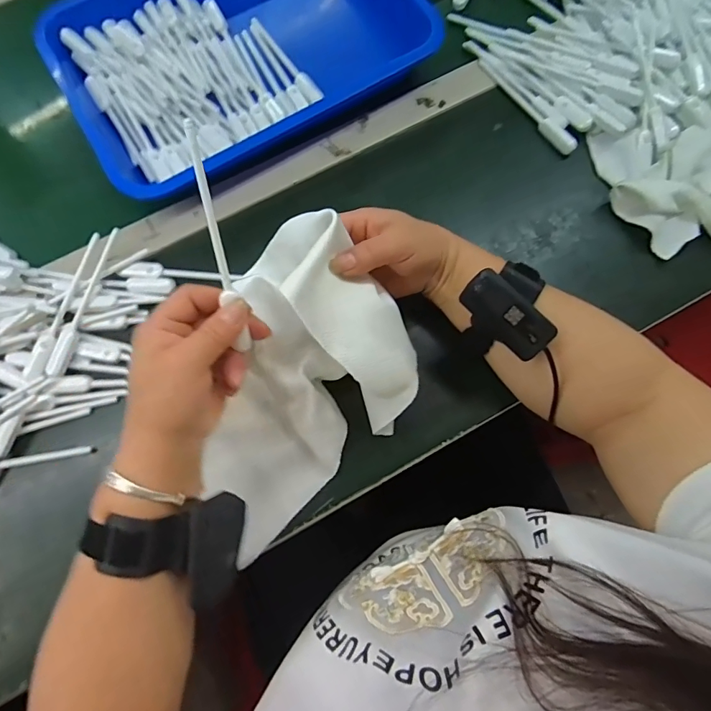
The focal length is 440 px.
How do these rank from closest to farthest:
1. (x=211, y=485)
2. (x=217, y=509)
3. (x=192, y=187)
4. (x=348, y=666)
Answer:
(x=348, y=666)
(x=217, y=509)
(x=211, y=485)
(x=192, y=187)

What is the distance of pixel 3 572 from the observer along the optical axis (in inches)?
14.30

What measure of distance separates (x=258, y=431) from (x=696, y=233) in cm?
44.1

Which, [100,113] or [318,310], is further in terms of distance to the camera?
[100,113]

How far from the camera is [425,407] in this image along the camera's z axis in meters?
0.417

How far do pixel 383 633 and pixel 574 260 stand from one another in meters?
0.360

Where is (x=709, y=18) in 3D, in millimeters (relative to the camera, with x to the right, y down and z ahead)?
(357, -340, 440)

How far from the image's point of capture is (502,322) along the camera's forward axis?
31.2 cm

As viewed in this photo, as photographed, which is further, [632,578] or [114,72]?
[114,72]

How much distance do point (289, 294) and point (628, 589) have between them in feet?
0.811

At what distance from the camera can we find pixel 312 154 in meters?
0.455

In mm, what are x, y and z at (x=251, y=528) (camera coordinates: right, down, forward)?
(-86, 144, 363)

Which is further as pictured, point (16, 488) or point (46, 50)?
point (46, 50)

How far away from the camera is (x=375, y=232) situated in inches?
13.19

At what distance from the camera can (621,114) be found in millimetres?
433

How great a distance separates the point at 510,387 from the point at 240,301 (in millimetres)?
235

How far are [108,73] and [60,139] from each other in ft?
0.473

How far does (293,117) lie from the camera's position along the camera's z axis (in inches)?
17.43

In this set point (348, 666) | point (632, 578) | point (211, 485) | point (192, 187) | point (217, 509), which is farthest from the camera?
point (192, 187)

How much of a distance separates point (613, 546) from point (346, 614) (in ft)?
0.565

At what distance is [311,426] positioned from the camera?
0.352 m

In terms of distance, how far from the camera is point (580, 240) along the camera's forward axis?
16.69 inches

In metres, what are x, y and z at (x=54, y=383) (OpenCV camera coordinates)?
(-0.266, 0.025, 0.386)
